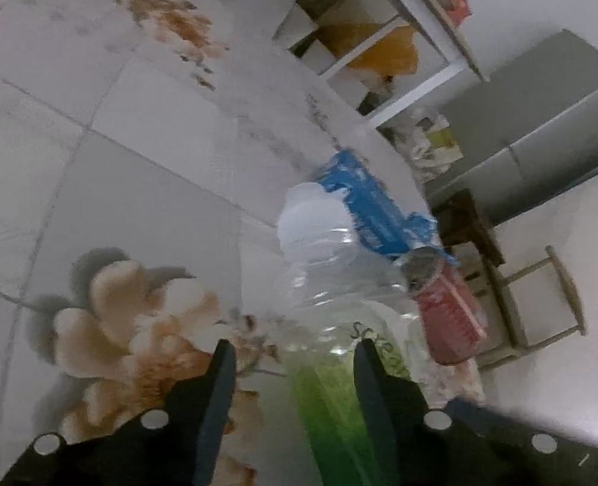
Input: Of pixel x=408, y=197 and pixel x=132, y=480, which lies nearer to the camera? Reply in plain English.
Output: Depth-wise, of pixel x=408, y=197 and pixel x=132, y=480, the nearer is pixel x=132, y=480.
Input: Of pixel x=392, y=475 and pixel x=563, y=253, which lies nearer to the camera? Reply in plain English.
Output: Depth-wise, of pixel x=392, y=475 and pixel x=563, y=253, the nearer is pixel x=392, y=475.
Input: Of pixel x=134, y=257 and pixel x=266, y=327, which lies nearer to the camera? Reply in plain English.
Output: Depth-wise, of pixel x=134, y=257 and pixel x=266, y=327, the nearer is pixel x=134, y=257.
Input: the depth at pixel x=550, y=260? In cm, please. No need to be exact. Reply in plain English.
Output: In this image, the depth of pixel x=550, y=260 is roughly 132 cm.
